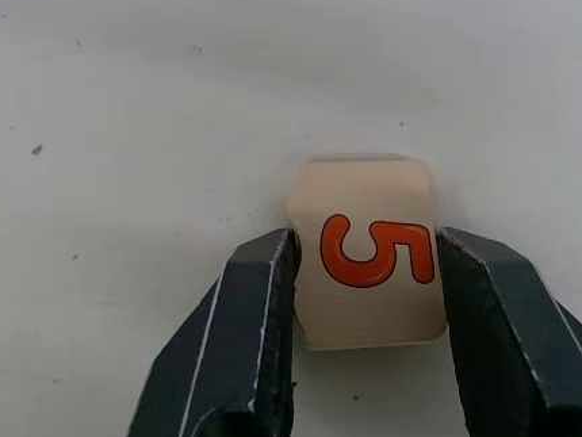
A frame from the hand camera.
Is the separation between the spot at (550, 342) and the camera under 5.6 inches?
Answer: Yes.
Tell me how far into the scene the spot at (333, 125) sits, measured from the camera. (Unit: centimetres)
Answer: That's 11.1 centimetres.
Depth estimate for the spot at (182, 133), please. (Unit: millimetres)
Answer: It's 110 millimetres away.
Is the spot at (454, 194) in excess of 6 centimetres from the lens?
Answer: Yes.
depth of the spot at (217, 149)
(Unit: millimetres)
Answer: I'd estimate 109 millimetres.
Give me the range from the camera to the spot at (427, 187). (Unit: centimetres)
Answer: 10.1 centimetres.
